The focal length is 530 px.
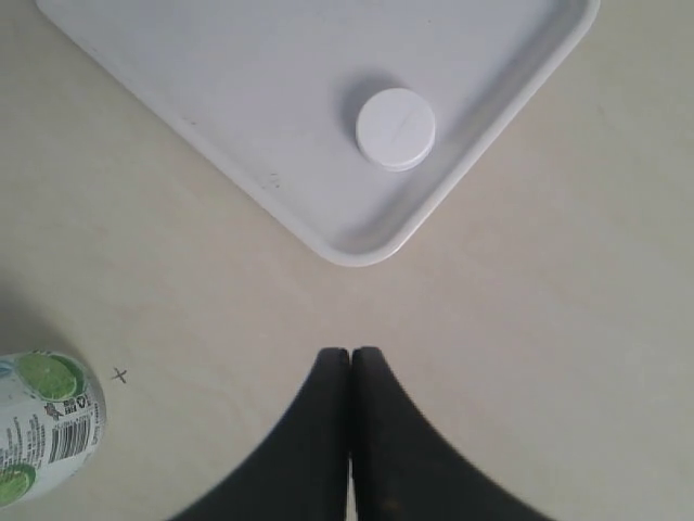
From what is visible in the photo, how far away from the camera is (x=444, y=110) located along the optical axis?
276 millimetres

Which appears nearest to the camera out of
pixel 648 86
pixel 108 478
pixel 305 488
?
pixel 305 488

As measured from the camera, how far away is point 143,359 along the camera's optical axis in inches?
11.42

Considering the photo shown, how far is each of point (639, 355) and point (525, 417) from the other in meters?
0.061

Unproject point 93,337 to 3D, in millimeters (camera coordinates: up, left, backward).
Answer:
(-53, 137, -295)

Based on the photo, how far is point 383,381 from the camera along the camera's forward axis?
9.8 centimetres

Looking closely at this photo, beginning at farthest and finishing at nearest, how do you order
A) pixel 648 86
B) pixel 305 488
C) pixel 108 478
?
pixel 108 478
pixel 648 86
pixel 305 488

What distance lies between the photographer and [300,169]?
0.932ft

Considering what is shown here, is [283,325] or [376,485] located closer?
[376,485]

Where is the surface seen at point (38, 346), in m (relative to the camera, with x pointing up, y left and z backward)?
(-0.059, 0.170, -0.299)

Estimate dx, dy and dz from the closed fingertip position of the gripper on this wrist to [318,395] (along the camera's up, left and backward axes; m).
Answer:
(0.007, 0.006, 0.027)

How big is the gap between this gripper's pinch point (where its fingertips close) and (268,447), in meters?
0.044

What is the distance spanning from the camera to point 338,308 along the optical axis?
0.278 m

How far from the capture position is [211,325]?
286 millimetres

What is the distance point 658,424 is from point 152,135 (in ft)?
0.970

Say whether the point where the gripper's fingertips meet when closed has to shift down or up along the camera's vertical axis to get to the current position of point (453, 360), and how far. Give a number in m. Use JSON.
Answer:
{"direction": "down", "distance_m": 0.027}

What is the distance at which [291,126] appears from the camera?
0.939 ft

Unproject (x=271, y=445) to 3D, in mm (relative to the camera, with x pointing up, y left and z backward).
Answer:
(-30, 11, -79)

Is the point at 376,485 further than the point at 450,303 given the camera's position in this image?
No

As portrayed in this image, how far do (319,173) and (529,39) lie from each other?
0.126 metres

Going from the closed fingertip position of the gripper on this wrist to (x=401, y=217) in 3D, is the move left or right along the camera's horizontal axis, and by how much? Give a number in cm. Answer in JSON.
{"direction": "right", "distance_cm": 2.7}

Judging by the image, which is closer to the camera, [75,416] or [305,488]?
[305,488]

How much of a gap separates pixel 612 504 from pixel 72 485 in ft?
0.906

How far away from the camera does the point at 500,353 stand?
0.871ft

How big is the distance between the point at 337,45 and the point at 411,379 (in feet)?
0.586

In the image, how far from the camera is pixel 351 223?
0.278 metres

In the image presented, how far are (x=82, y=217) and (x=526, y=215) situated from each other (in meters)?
0.239
